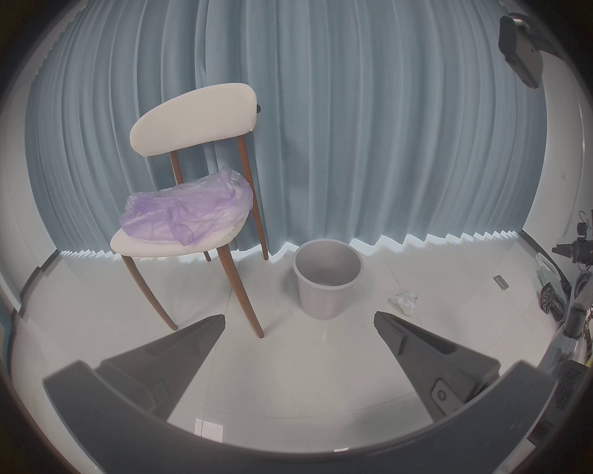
Checking the spot at pixel (191, 265) against the spot at pixel (290, 161), the farther from the camera turns out to be the spot at pixel (191, 265).
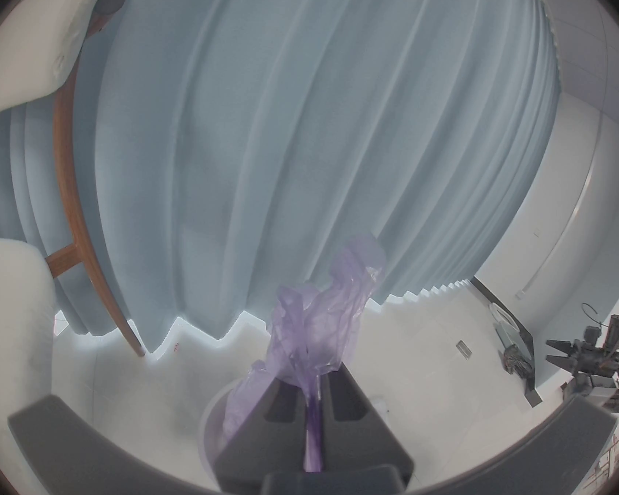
Checking the spot at pixel (141, 337) against the spot at pixel (172, 287), the farther from the camera turns out to be the spot at pixel (172, 287).
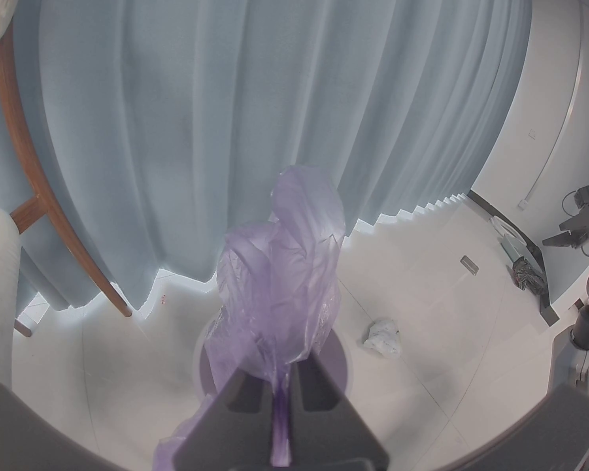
Checking the spot at pixel (386, 137) against the spot at pixel (335, 369), the farther from the camera turns out to be the spot at pixel (386, 137).
